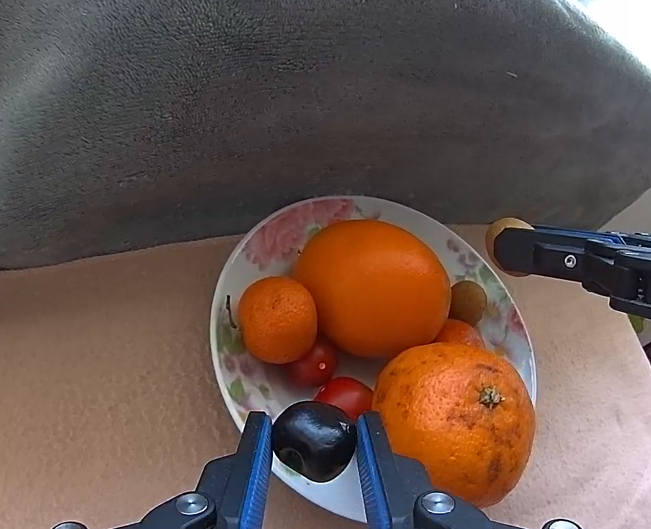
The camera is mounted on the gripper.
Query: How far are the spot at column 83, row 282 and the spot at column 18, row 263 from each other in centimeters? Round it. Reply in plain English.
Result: ~4cm
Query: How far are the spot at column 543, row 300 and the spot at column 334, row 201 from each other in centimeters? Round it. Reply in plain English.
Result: ~18cm
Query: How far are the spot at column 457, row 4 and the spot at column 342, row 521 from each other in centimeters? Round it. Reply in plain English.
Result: ~22cm
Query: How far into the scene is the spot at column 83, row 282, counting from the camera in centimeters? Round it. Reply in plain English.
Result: Around 18cm.
